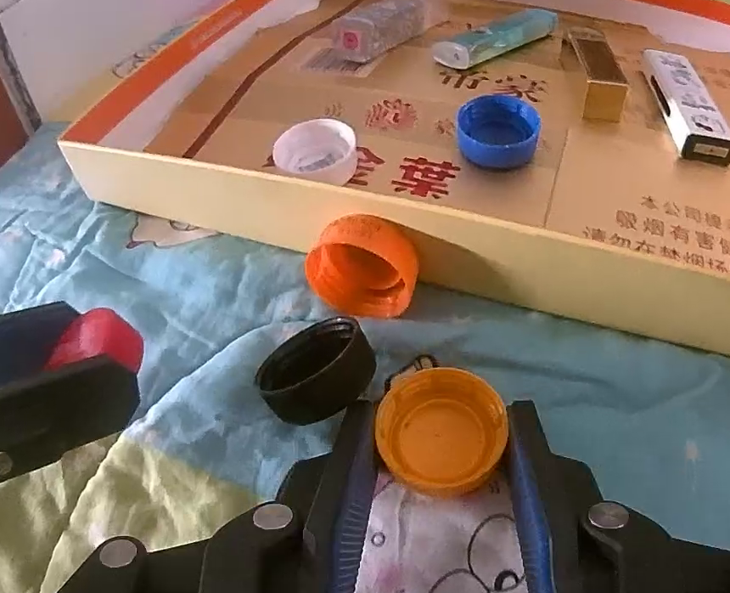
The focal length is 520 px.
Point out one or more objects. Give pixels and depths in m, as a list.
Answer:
- orange cap (443, 443): 0.115 m
- black cap (317, 370): 0.130 m

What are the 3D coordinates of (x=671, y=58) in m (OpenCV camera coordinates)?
(0.144, -0.116, 0.201)

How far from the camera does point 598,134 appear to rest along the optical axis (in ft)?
0.607

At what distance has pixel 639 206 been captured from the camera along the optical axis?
161mm

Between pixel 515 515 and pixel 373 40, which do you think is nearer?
pixel 515 515

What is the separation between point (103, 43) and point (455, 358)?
1.033ft

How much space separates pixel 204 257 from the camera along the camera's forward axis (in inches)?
6.76

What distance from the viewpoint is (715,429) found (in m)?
0.112

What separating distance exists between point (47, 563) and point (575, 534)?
13.8 centimetres

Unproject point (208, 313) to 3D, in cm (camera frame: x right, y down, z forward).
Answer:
(-4.9, 0.6, 15.8)

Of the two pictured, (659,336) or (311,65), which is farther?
(311,65)

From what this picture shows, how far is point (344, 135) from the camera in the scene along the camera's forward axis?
18.7 centimetres

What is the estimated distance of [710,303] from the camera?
0.111 metres

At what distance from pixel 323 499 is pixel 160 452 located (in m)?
0.067

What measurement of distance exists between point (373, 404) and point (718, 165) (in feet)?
0.543

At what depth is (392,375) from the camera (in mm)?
136

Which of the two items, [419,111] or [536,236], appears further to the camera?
[419,111]

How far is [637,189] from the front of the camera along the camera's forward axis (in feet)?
0.546
